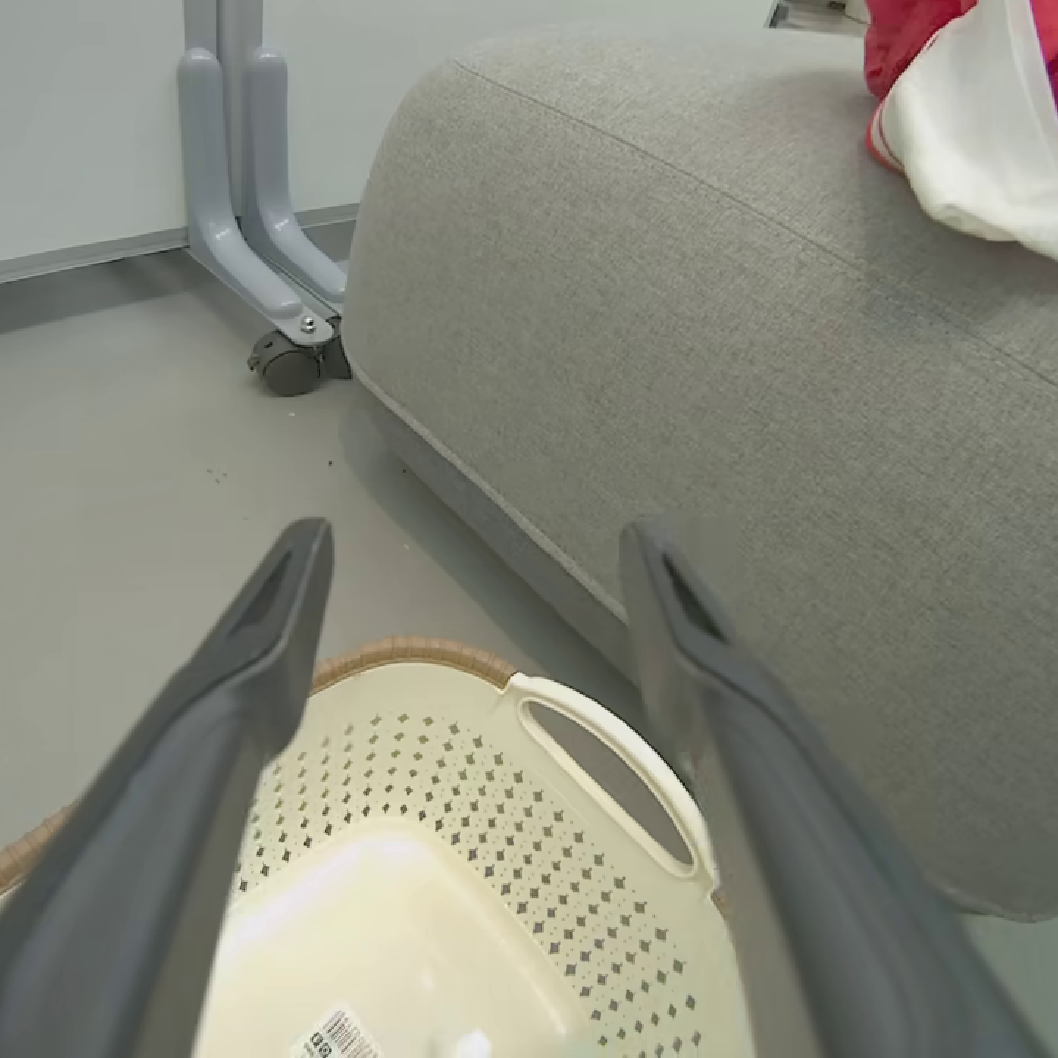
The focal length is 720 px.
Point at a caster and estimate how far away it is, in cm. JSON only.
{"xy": [287, 362], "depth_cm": 65.4}
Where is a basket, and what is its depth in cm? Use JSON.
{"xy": [463, 913], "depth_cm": 38.5}
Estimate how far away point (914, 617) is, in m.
0.287
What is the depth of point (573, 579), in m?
0.429
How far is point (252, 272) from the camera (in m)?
0.674
